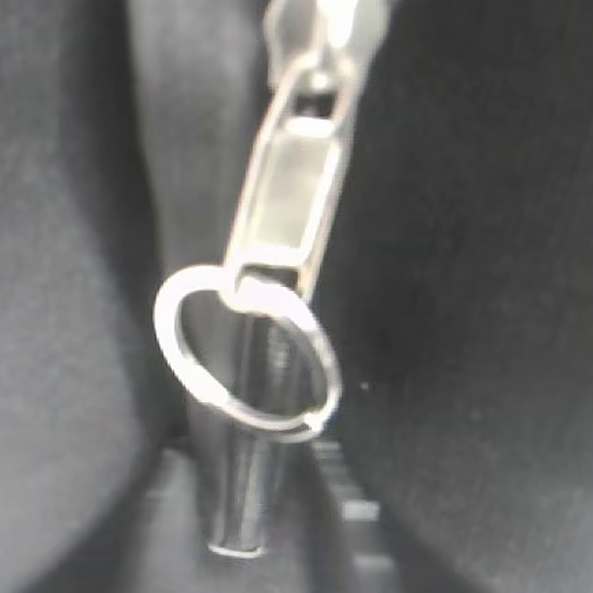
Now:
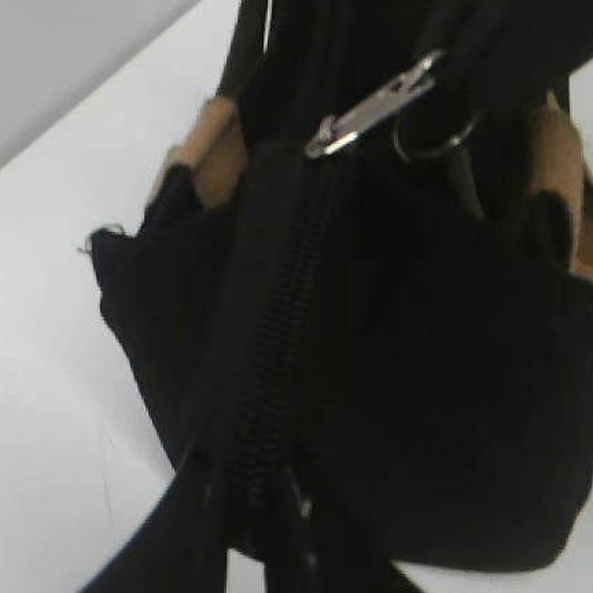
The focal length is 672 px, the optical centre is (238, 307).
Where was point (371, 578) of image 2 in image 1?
on the gripper
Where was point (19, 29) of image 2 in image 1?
out of view
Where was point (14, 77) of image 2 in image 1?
out of view
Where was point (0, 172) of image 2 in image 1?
out of view
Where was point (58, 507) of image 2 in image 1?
out of view
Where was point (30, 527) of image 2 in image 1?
out of view
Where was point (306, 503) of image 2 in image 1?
on the gripper
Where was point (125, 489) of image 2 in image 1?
out of view
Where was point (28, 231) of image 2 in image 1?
out of view
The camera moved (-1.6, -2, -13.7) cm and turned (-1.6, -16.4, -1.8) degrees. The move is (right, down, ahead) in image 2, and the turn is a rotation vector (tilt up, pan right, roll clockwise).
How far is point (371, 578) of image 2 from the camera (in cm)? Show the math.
In image 1: it moves with the camera, so can't triangulate
Depth by eye ~ 7.6 cm
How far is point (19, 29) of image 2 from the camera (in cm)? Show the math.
In image 1: out of view, so can't triangulate
Depth by eye ~ 44.4 cm
